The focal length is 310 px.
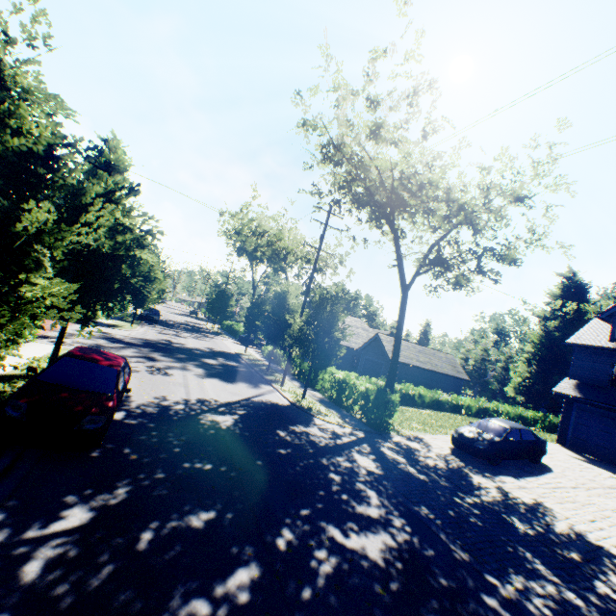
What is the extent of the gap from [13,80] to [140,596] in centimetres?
676

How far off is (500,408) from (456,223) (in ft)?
67.9

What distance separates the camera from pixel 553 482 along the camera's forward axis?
1266 centimetres

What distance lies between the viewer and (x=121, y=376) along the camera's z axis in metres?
8.38

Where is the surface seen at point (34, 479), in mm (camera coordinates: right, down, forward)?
(-4876, 3059, 5484)

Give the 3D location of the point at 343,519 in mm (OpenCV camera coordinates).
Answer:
(779, 4686, 6832)

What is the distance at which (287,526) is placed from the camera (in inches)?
238

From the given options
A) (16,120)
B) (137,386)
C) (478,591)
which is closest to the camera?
(16,120)

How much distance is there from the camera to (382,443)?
1330 centimetres

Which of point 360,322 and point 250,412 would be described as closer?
point 250,412

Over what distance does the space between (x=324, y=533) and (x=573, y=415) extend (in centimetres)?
2259

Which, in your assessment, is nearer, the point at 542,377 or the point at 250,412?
the point at 250,412

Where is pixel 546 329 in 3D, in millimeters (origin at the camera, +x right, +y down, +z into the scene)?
(36400, 3309, 47062)

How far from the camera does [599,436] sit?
62.6 feet

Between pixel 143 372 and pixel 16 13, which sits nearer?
pixel 16 13

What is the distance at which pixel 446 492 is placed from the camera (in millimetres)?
9836

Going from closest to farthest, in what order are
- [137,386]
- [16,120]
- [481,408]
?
[16,120], [137,386], [481,408]

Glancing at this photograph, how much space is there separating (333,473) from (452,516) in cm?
332

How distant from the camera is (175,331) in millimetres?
34406

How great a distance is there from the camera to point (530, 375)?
152ft

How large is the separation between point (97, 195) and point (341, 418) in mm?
13670

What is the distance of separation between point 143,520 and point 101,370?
4209 millimetres

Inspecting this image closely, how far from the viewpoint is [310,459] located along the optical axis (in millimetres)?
9562
